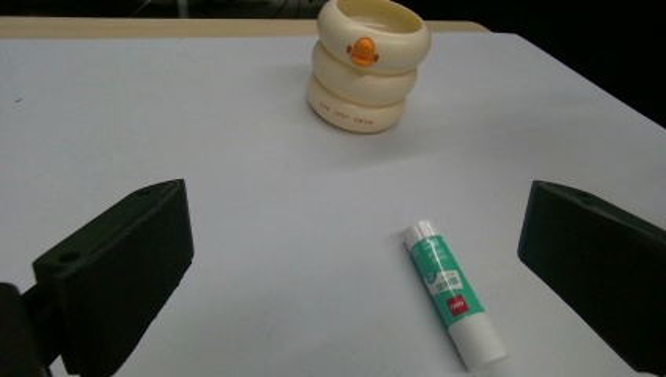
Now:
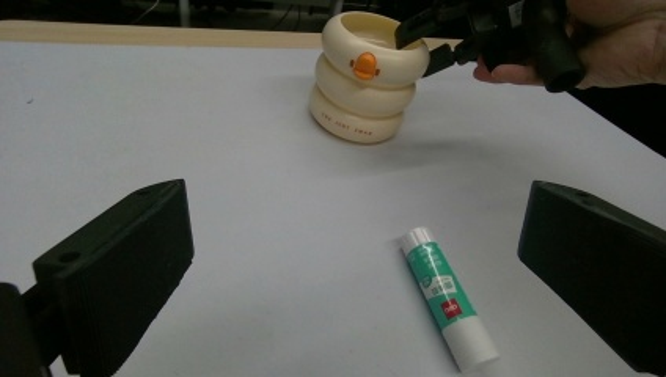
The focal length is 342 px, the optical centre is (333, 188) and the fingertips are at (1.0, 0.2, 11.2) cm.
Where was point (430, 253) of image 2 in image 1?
[435, 247]
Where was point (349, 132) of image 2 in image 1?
[349, 122]
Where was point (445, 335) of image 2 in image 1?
[451, 332]
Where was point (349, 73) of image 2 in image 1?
[347, 60]
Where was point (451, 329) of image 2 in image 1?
[458, 326]
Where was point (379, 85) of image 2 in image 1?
[378, 72]
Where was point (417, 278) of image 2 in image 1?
[421, 273]
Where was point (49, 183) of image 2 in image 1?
[40, 184]
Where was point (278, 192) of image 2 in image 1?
[277, 187]
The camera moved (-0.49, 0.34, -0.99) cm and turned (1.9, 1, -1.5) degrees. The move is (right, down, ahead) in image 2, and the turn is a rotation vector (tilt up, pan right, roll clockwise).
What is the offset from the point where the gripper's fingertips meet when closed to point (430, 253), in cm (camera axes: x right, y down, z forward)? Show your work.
Same point in image 1: (435, 247)
Lens distortion: small
Without the rotation = (435, 247) rotated by (-1.9, -1, 1.5) degrees = (427, 261)
Shift in y = 261 - 253 = 8 px, too small to triangulate
Depth: about 24.2 cm
Right of the camera = (x - centre x) * depth / focal length = (430 - 333) * 24.2 / 342 = 6.9 cm
Down from the camera = (y - centre y) * depth / focal length = (253 - 188) * 24.2 / 342 = 4.6 cm
From the fingertips = (right, down, depth) - fingertips = (6.9, 4.6, 24.2) - (1.0, 0.2, 11.2) = (5.9, 4.4, 13.0) cm
If I closed now, would that point be between the fingertips? no
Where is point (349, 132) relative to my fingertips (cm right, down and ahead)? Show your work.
Same point in image 1: (349, 122)
Lens distortion: small
Without the rotation = (349, 122) rotated by (-1.9, -1, 1.5) degrees = (345, 134)
Shift in x = 345 - 349 = -4 px, too small to triangulate
Depth: about 33.6 cm
Right of the camera = (x - centre x) * depth / focal length = (349 - 333) * 33.6 / 342 = 1.6 cm
Down from the camera = (y - centre y) * depth / focal length = (132 - 188) * 33.6 / 342 = -5.5 cm
From the fingertips = (right, down, depth) - fingertips = (1.6, -5.5, 33.6) - (1.0, 0.2, 11.2) = (0.6, -5.7, 22.4) cm
If I closed now, would that point be between the fingertips? no
